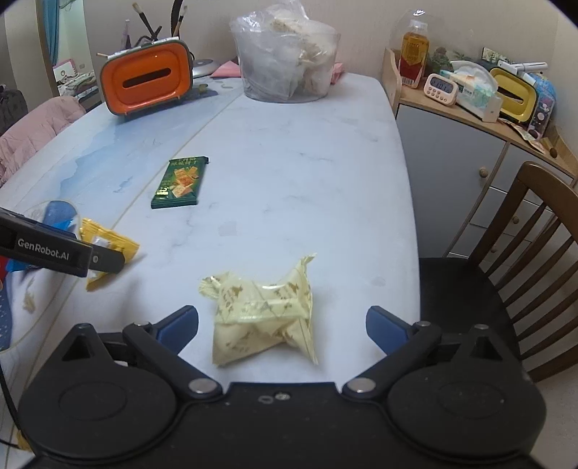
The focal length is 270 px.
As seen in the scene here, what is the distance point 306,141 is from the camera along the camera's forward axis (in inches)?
14.07

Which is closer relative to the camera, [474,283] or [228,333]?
[228,333]

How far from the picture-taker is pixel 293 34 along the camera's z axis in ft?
1.220

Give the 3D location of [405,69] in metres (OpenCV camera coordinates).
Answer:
(0.293, -0.422, 0.493)

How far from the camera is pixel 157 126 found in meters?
0.412

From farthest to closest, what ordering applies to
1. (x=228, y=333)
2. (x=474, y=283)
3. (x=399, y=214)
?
1. (x=474, y=283)
2. (x=399, y=214)
3. (x=228, y=333)

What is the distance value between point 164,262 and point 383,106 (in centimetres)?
50.6

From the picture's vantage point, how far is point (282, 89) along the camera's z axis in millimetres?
441

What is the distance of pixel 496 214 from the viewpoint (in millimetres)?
516

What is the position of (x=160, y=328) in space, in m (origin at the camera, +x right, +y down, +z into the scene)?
(-0.048, 0.033, 0.095)

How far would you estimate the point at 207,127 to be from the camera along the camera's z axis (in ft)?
1.302

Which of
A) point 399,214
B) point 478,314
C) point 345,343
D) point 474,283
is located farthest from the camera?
point 474,283

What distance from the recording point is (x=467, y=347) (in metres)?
0.066

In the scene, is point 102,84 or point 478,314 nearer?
point 102,84

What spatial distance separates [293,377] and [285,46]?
19.47 inches

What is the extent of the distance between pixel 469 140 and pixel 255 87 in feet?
1.559

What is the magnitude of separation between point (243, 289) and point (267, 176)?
181 millimetres

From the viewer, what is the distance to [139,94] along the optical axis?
41.9 cm

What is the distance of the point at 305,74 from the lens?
42.5 centimetres

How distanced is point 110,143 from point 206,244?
337mm

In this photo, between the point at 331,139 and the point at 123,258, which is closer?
the point at 123,258

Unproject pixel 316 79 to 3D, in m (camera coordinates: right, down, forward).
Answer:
(0.063, -0.316, 0.440)

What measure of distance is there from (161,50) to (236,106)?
0.199 meters
